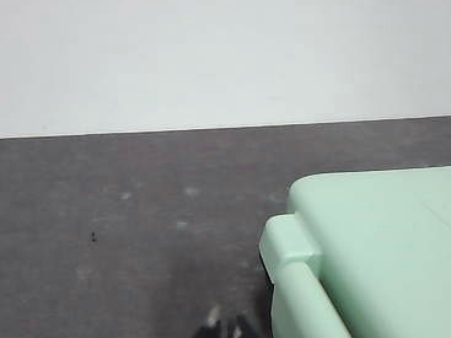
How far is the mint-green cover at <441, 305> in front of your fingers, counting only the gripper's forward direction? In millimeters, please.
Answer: 90
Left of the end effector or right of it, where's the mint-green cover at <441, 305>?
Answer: right
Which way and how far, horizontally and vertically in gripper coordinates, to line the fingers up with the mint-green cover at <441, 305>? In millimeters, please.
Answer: right by 91 / down by 51
